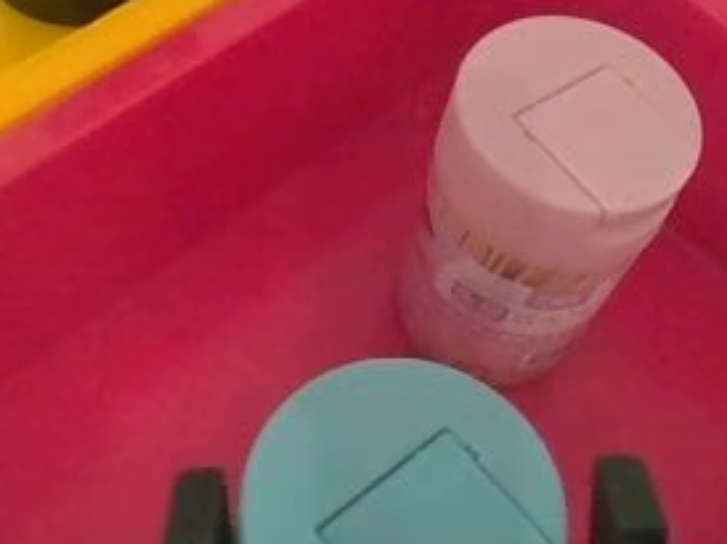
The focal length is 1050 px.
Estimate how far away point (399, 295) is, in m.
0.26
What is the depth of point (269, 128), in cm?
25.2
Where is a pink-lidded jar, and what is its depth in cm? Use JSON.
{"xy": [569, 141], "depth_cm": 19.7}
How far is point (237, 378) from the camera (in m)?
0.25
